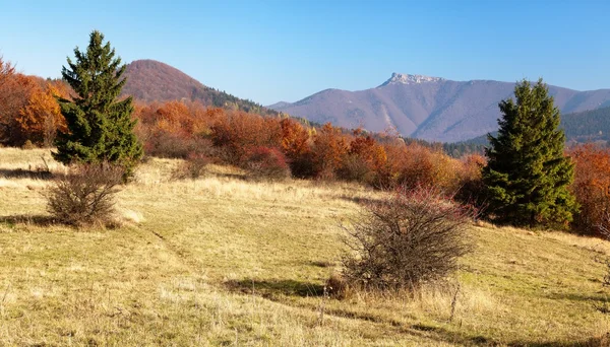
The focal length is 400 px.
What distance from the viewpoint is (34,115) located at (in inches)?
1905

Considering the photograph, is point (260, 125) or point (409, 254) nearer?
point (409, 254)

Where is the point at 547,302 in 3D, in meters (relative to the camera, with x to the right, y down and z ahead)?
(6.79, 3.63, 11.17)

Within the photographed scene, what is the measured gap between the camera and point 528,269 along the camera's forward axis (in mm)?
16844

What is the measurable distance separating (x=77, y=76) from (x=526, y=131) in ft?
109

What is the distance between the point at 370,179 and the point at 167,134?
27.6 meters

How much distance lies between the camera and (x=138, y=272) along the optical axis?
1086 cm

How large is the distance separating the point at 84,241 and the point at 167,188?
16374 mm

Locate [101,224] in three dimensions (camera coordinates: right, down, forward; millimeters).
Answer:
(-7811, 1967, 15289)

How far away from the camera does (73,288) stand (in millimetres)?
8633

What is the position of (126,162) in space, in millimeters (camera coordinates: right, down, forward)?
(-13039, -780, 29156)

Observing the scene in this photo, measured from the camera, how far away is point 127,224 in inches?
647

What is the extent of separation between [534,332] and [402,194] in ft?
14.1

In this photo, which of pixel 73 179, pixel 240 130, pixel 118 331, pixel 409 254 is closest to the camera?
pixel 118 331

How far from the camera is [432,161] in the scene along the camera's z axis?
42656 millimetres

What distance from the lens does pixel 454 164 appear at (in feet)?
150

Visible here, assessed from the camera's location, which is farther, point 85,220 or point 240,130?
point 240,130

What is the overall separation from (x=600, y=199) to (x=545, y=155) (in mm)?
8784

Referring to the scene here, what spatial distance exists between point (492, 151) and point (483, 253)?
50.2ft

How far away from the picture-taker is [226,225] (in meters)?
19.5

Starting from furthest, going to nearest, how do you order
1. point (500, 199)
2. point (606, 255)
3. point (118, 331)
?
point (500, 199), point (606, 255), point (118, 331)

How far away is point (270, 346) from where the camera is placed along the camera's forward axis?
5.51m

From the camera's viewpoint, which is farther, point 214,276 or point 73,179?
point 73,179
